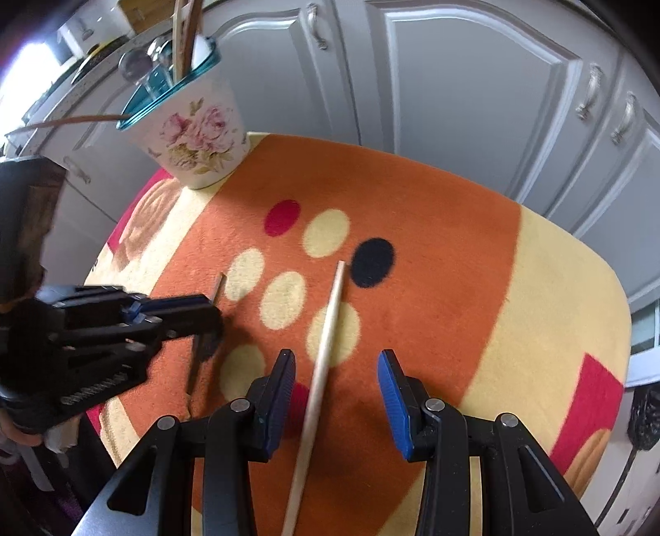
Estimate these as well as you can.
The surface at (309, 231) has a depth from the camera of 18.0 centimetres.
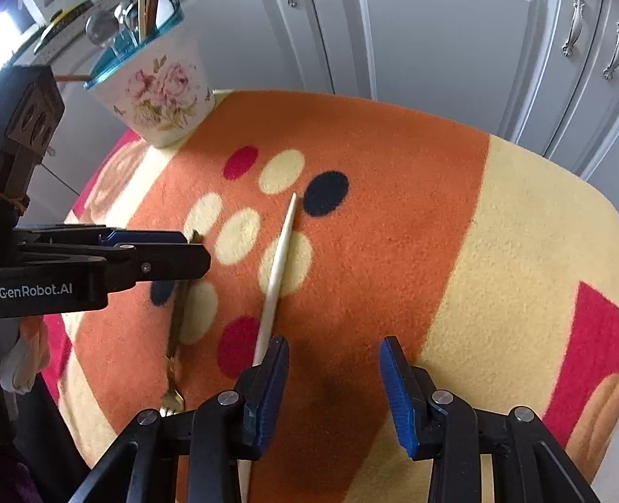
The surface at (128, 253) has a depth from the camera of 10.3 centimetres.
